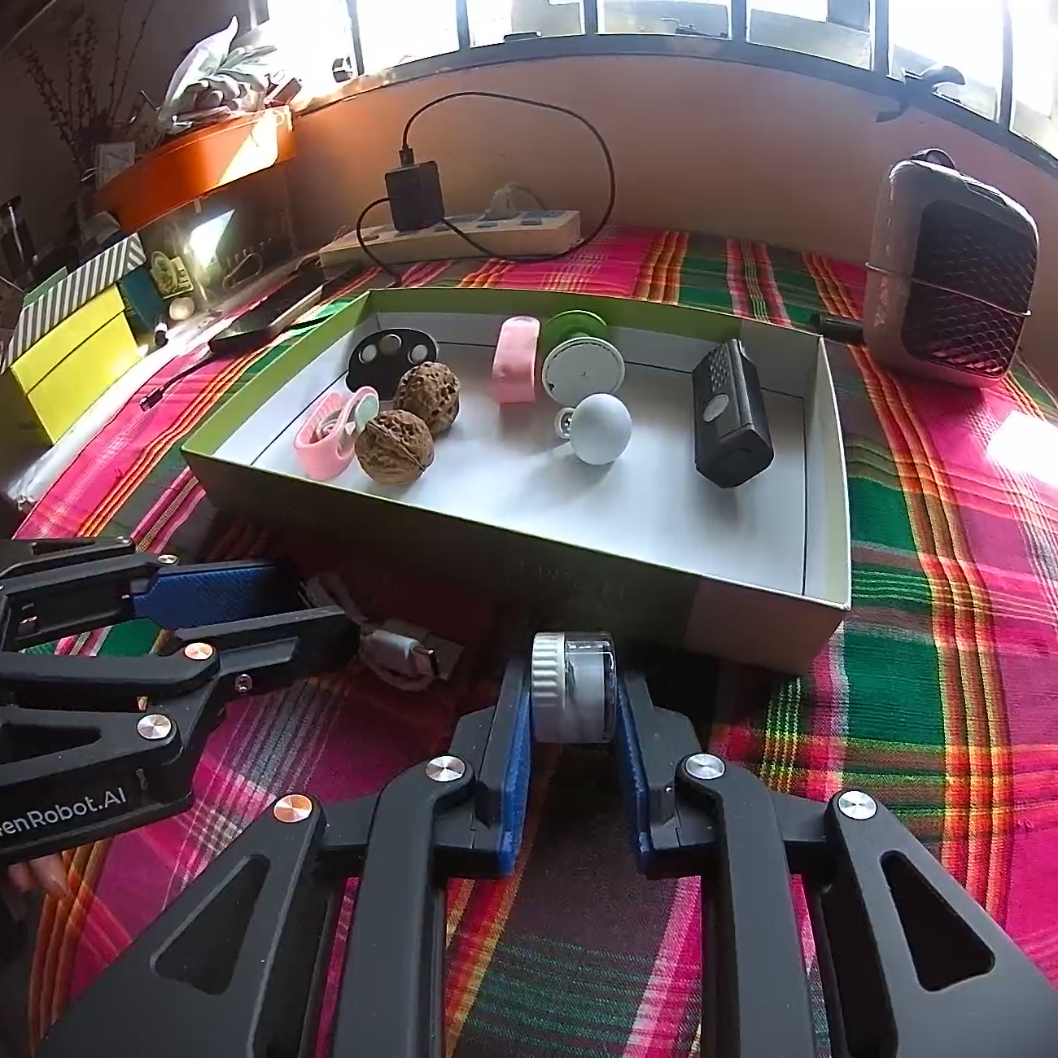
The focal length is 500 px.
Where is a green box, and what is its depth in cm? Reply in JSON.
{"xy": [766, 627], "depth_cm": 11.7}
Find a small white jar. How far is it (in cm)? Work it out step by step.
Pixel: (573, 688)
Endpoints: (573, 634), (573, 744)
Size in pixels = 744 - 634 = 110 px
Physical size ≈ 2.5 cm
Distance from the camera = focal length · physical size / size in pixels = 500 · 2.5 / 110 = 11.4 cm
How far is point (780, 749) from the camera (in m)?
0.12
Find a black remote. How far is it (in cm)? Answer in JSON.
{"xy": [729, 416], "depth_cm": 16.5}
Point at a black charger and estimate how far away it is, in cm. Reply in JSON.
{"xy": [416, 196], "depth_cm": 36.4}
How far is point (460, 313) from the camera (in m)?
0.24
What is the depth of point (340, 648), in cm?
12.5
